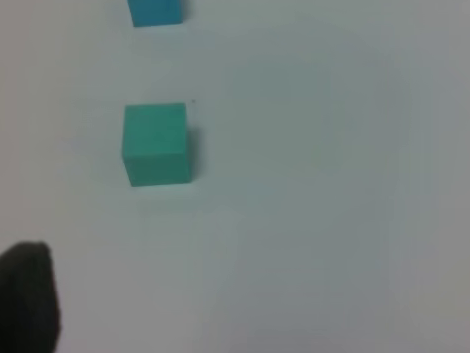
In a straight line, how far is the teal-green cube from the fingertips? Approximately 277 mm.
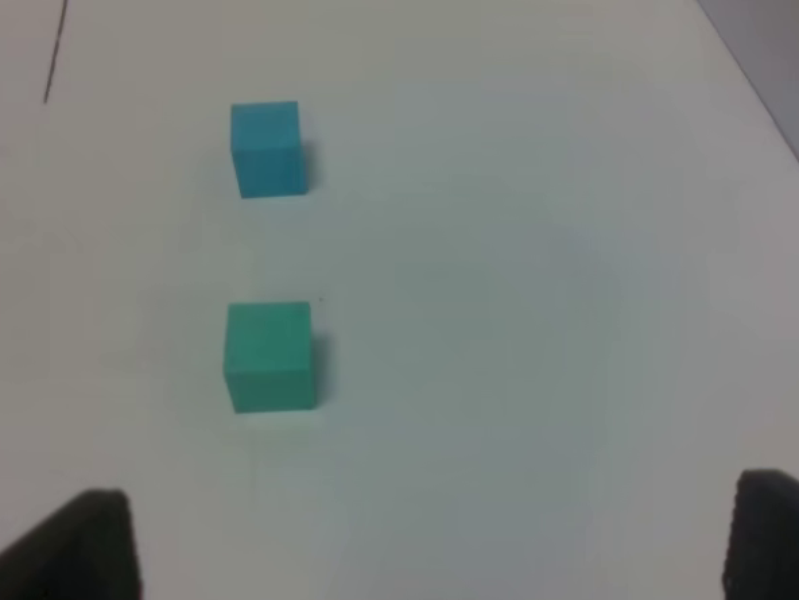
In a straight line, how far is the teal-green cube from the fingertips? Approximately 276 mm.
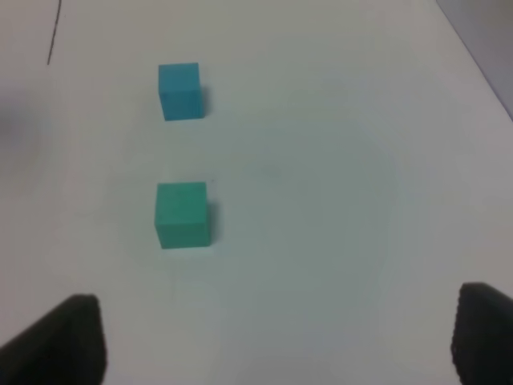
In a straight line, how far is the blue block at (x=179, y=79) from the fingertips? Approximately 396 mm.
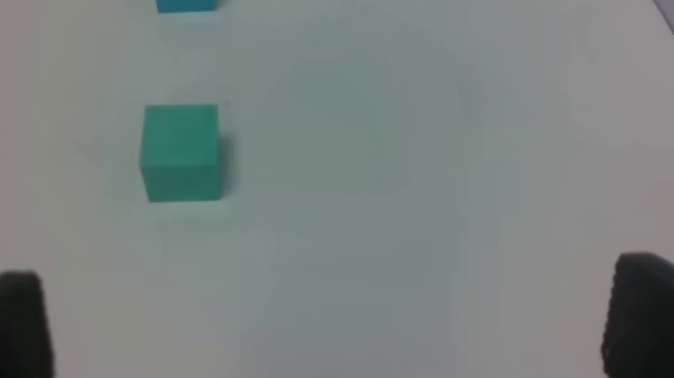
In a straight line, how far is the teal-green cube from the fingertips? Approximately 279 mm.
